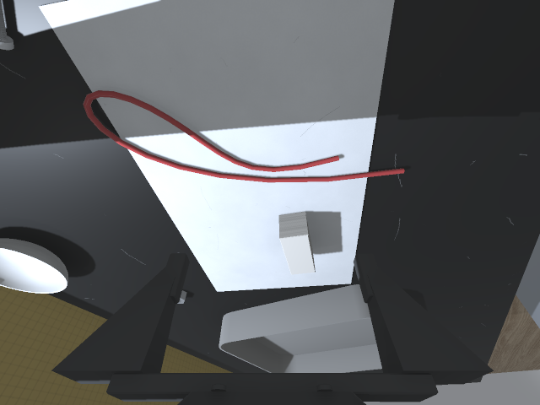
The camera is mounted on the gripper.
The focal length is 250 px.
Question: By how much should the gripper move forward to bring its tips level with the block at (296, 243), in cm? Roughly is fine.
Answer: 9 cm or so.

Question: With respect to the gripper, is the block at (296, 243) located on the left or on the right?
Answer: The answer is right.

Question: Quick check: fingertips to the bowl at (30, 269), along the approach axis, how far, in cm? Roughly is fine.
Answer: Approx. 13 cm.

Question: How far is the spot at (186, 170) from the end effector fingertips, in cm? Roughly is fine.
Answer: My estimate: 15 cm.

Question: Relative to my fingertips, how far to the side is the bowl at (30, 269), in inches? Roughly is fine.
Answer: About 14 in left, I think.

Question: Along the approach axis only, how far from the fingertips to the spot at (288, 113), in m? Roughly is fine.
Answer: Approx. 0.12 m.

